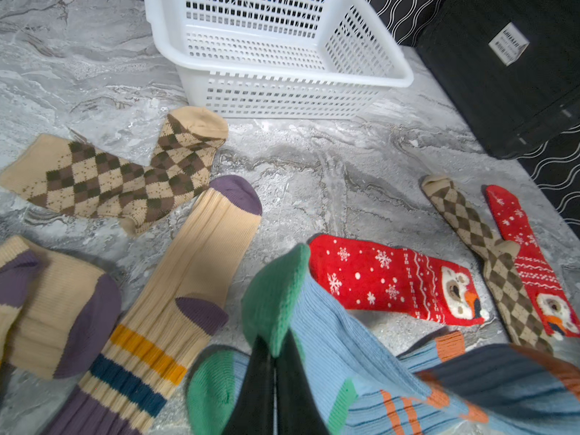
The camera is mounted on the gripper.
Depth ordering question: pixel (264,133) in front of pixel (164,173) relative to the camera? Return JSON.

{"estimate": false}

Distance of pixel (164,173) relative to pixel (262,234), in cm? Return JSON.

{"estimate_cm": 12.7}

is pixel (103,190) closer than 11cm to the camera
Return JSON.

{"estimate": false}

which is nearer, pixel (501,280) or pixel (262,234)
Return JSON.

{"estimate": "pixel (262,234)"}

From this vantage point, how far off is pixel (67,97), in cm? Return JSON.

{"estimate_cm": 27.4}

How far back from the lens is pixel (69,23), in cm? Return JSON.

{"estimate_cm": 31.8}

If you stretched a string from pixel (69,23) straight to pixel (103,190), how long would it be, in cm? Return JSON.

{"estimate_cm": 27.4}

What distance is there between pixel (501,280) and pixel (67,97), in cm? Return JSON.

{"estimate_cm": 62.9}

